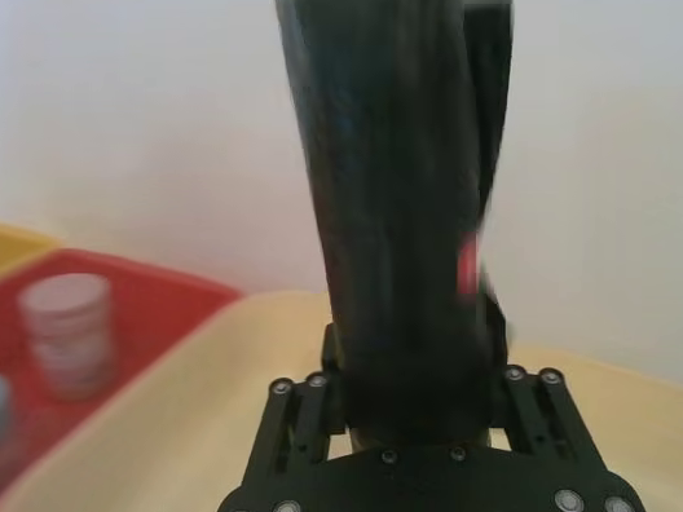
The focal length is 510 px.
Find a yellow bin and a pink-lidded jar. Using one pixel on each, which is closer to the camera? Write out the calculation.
Yellow bin: pixel (9, 247), depth ≈ 44.2 cm
Pink-lidded jar: pixel (66, 308), depth ≈ 32.8 cm
Comparison: 32.8 < 44.2
Closer: pink-lidded jar
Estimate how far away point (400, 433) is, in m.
0.140
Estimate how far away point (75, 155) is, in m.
0.477
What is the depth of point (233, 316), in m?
0.360
